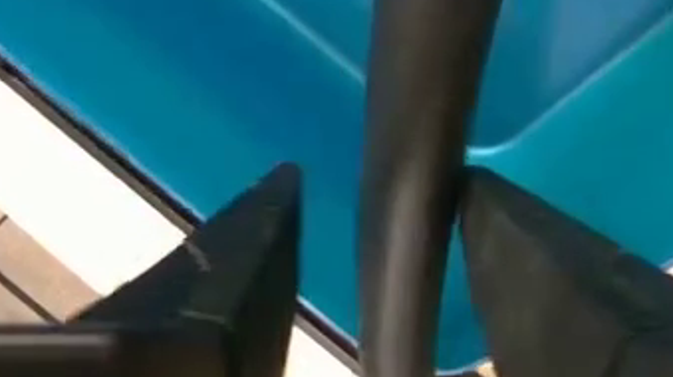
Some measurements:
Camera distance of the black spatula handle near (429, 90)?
Along the camera's viewing axis, the black spatula handle near (429, 90) is 9.2 cm out.
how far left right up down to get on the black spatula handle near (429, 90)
Lining up the fingers on the black spatula handle near (429, 90) means moving them 0.5 cm to the right and 2.4 cm up.
